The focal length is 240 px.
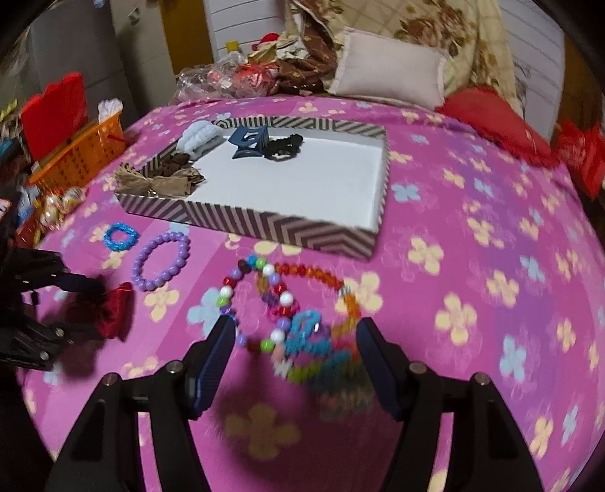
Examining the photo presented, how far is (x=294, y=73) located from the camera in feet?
2.242

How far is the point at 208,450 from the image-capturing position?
3.83 inches

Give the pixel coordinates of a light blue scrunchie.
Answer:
(200,137)

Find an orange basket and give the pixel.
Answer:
[81, 150]

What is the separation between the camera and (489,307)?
0.150m

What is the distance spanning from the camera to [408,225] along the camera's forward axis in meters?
0.217

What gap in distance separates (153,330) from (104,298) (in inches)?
2.56

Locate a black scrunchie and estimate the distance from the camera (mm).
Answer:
(283, 146), 304 mm

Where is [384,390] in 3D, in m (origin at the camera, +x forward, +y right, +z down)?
(0.069, 0.030, 0.051)

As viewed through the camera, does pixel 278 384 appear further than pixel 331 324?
No

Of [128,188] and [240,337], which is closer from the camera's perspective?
[240,337]

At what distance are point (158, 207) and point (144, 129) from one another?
1.835 ft

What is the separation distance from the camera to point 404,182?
26.7 centimetres

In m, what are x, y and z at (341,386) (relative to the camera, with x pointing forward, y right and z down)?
(0.127, 0.025, 0.087)

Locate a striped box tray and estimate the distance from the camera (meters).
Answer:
(288, 226), 0.187 meters

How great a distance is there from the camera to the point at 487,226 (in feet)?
0.699

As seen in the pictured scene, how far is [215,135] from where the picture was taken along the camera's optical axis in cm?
34.6

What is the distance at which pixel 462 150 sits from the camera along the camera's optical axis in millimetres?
348

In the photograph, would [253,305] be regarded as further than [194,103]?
No

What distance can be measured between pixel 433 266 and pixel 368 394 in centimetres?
12.1

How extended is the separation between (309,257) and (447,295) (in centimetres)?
12.2
